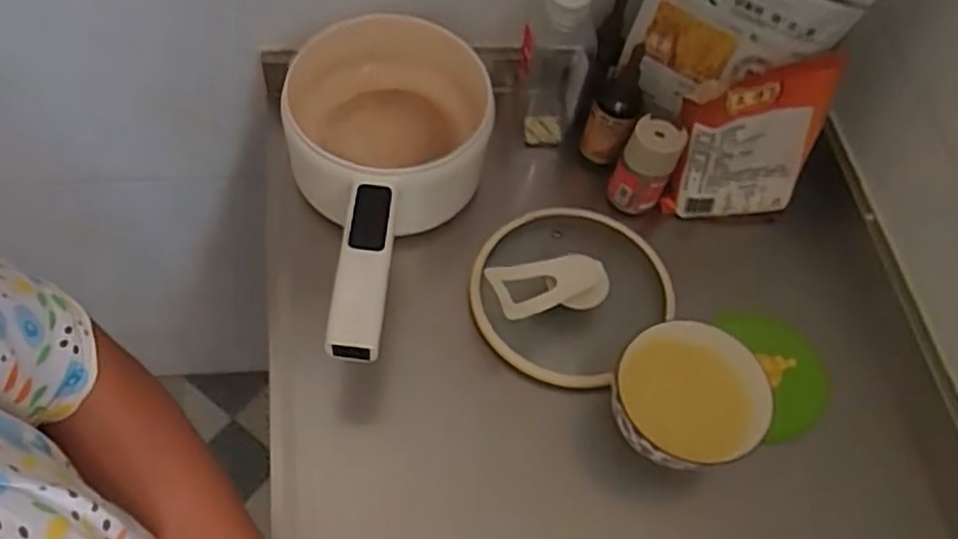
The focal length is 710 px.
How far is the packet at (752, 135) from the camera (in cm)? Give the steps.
Endpoints: (663, 211), (842, 54)
Actual span ~ 23.2 cm
Span in the image = sqrt((842 - 663)**2 + (211 - 54)**2) = 238 px
Depth = focal length * actual span / span in the image = 710 * 23.2 / 238 = 69.2 cm
